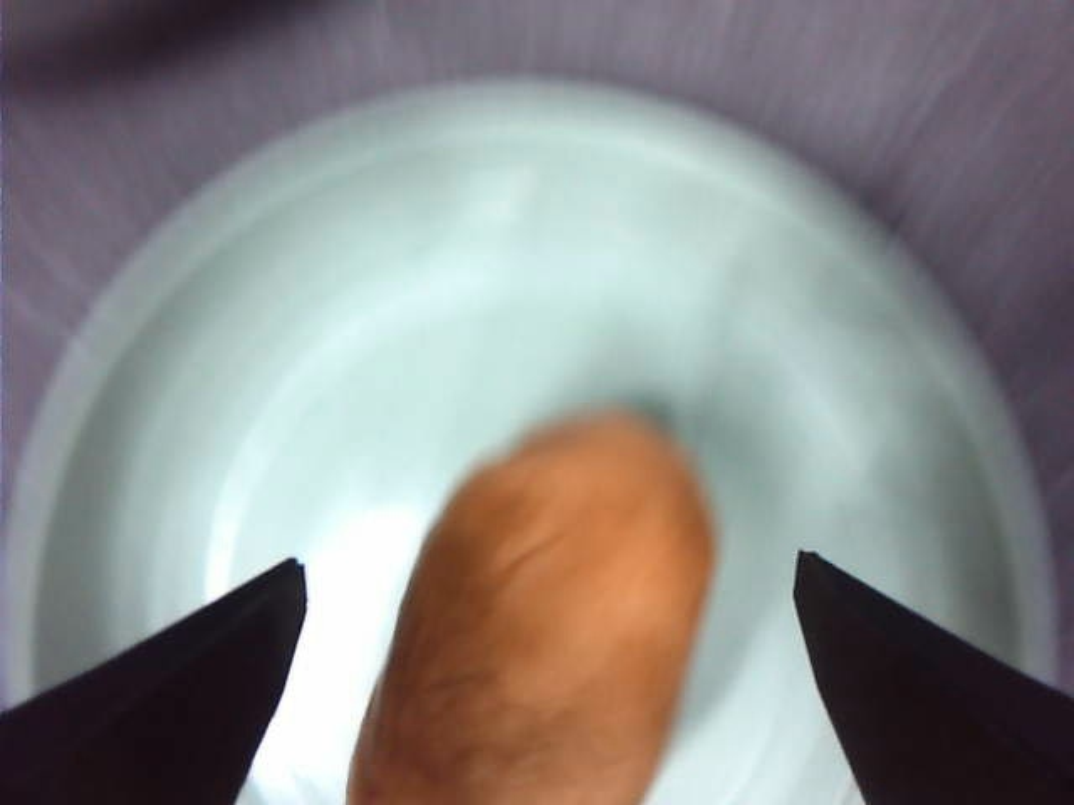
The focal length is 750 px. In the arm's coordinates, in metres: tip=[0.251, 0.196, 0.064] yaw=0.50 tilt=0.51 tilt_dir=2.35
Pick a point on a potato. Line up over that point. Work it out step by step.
Potato: at (542, 629)
Spot straight below the gripper: (556, 581)
Gap right in the image ≈ 0.001 m
Gap up in the image ≈ -0.004 m
Image right, in the arm's axes = (cos(yaw), sin(yaw)) = (cos(0.50), sin(0.50)) = (0.878, 0.479)
Image up, in the arm's axes = (-sin(yaw), cos(yaw)) = (-0.479, 0.878)
Move = gap right · image right + gap up · image up = 0.001 · (0.878, 0.479) + (-0.004) · (-0.479, 0.878) = (0.003, -0.003) m
Goal = tip + move = (0.251, 0.196) + (0.003, -0.003) = (0.254, 0.193) m
Distance to move = √(0.003² + (-0.003)²) = 0.004 m
Lined up to begin with (within 0.02 m)? 0.004 < 0.02, so yes
